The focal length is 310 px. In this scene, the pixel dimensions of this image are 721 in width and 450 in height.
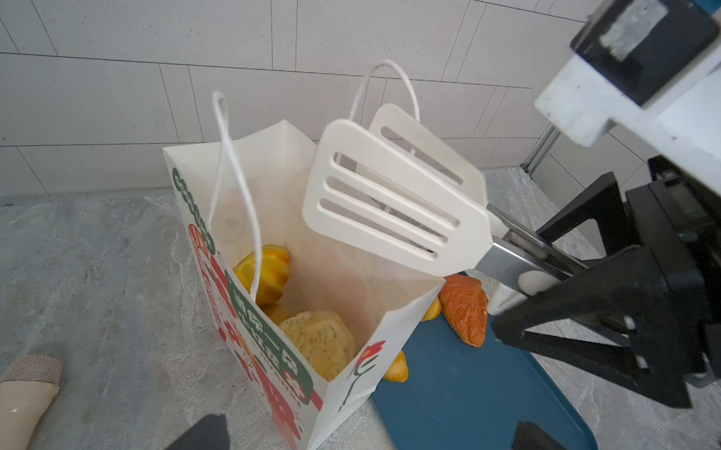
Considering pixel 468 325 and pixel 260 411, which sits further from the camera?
pixel 468 325

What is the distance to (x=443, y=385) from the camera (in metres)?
0.424

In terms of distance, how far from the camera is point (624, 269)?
0.117 meters

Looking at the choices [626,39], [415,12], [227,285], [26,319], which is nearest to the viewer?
[626,39]

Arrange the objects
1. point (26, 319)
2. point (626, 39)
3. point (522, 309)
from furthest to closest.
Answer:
point (26, 319) > point (522, 309) > point (626, 39)

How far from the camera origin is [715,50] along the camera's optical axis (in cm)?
9.5

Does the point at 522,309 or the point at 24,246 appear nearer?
the point at 522,309

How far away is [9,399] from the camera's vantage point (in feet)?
0.990

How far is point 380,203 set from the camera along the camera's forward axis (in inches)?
5.86

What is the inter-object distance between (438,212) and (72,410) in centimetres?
45.1

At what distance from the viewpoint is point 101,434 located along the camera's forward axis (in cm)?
32.7

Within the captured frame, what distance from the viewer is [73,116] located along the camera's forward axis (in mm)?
482

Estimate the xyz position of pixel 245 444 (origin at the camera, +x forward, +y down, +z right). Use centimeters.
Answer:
(34.4, 23.9, -13.4)

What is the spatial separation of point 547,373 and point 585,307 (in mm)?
452

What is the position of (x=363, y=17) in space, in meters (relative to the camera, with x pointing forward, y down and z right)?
(0.526, -0.309, 0.006)

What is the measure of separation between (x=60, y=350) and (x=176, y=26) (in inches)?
16.49

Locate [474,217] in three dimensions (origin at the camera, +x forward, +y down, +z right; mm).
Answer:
(135, -2, 50)

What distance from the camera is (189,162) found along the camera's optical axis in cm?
25.9

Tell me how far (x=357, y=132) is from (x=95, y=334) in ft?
1.505

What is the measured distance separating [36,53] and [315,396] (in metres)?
0.541

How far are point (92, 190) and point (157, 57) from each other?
260 millimetres

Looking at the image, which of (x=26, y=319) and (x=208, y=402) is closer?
(x=208, y=402)

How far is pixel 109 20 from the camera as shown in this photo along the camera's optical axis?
1.408 ft
